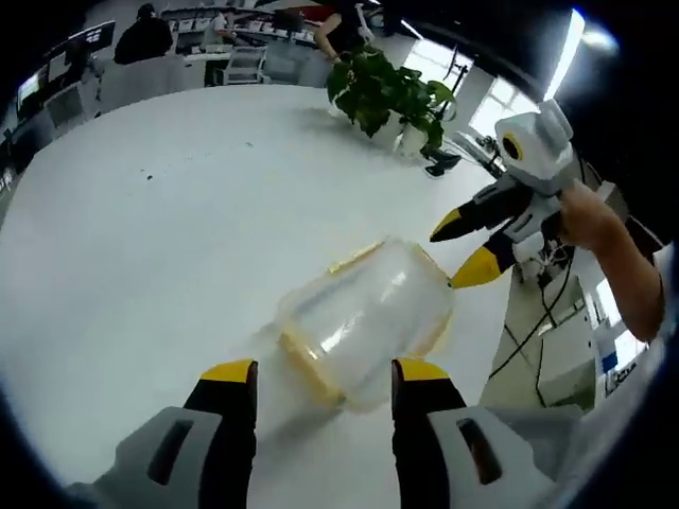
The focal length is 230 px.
- Please tell me the depth of the white table located at (159, 232) as seen from the camera.
- The camera is separated from the white table located at (159, 232) by 0.217 m.
- Kindly provide the distance between the point at (223, 171) and the white table located at (159, 232).
- Measured point to point, the point at (223, 171) and the white table located at (159, 232) are 0.155 m apart.
- Which one's further back, the point at (214, 167) or the point at (267, 247)?
- Of the pair the point at (214, 167) and the point at (267, 247), the one farther out is the point at (214, 167).
- depth check: the point at (223, 171) vs the point at (446, 235), which is farther
- As for the point at (223, 171) and the point at (446, 235), the farther away is the point at (223, 171).
- how far between the point at (267, 247) and the point at (290, 368)
- Between the point at (267, 247) and the point at (290, 368), the distance is 0.143 m.
- If I drew a straight line from the point at (446, 235) to the point at (214, 167), how long would it be?
- The straight-line distance between the point at (446, 235) and the point at (214, 167) is 0.364 m.
